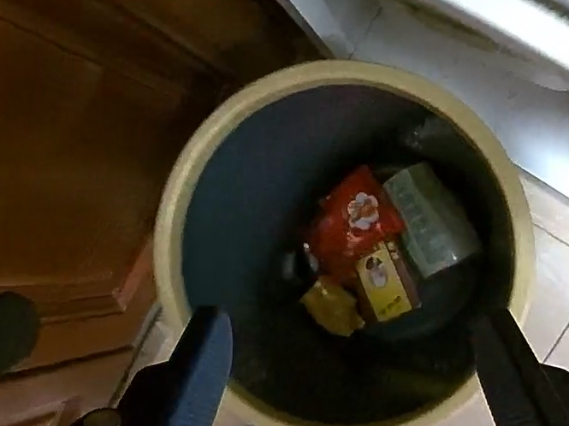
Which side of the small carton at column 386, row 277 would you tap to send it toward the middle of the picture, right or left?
right
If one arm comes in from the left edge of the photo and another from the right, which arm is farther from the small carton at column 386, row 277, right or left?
left
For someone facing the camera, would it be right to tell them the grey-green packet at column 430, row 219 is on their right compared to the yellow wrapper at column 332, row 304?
no
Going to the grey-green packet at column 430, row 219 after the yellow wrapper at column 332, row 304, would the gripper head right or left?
right
